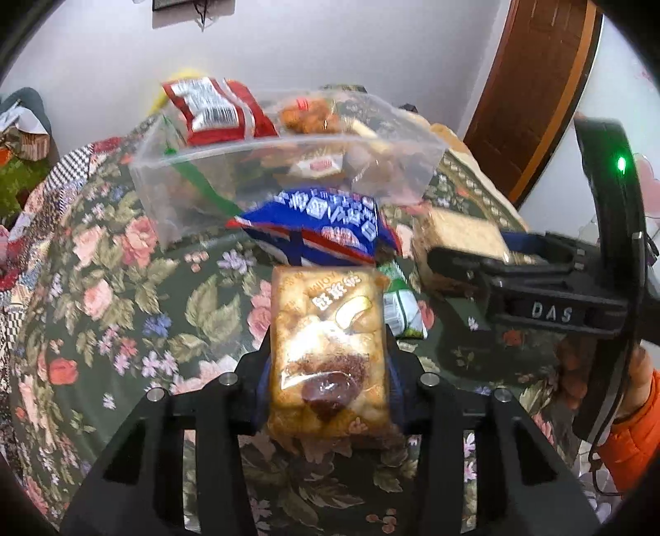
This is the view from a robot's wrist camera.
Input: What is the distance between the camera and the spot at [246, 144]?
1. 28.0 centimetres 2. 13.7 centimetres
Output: 2
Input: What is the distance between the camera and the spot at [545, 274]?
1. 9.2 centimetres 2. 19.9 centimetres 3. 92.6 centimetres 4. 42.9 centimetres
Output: 1
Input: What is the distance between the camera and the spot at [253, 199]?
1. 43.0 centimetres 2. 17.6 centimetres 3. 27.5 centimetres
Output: 2
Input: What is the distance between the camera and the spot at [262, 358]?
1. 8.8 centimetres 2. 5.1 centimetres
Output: 1
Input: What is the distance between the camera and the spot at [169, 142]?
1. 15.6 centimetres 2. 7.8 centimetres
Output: 1
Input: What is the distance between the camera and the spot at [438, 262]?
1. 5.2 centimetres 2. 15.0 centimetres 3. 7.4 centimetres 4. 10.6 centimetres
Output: 2
